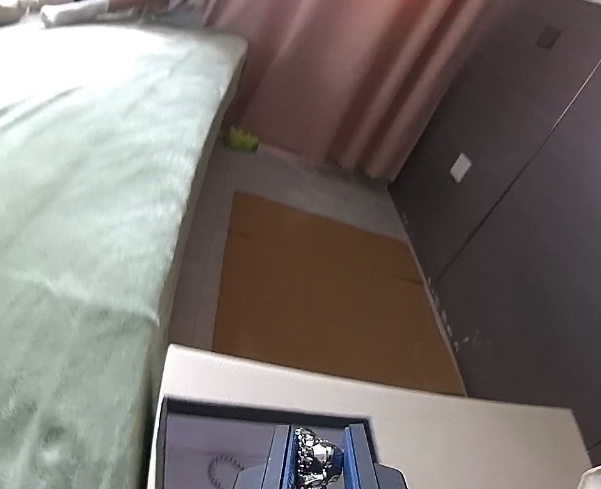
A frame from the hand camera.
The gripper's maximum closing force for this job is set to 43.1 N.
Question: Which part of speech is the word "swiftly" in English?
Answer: The word "swiftly" is an adverb.

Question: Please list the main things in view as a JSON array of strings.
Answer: ["gripper jaws", "shiny silvery object", "open dark-rimmed tray", "pale tabletop", "bed with green cover", "brown floor mat", "pinkish curtain", "dark grey panels"]

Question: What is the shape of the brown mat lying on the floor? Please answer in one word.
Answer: Rectangular

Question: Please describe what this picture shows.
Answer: The picture shows a gripper holding a shiny, silvery object over an open, dark-rimmed tray on a pale surface, with a green-covered bed, a brown mat, a pinkish curtain and dark panels beyond.

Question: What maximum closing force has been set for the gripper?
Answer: The maximum closing force is set to 43.1 N.

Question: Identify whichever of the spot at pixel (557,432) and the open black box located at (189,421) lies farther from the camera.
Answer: The spot at pixel (557,432).

